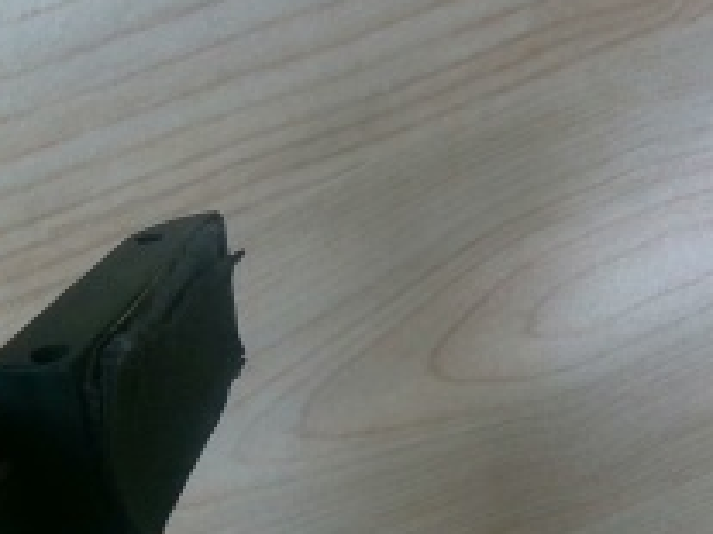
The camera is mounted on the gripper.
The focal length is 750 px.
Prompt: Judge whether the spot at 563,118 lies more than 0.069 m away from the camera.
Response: yes

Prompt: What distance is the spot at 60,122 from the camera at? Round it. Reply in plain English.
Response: The camera is 0.15 m from the spot at 60,122.

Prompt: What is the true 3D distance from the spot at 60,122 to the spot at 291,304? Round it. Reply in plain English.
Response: The distance is about 0.05 m.

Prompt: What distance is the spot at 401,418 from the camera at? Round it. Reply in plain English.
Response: Close to 0.16 m.

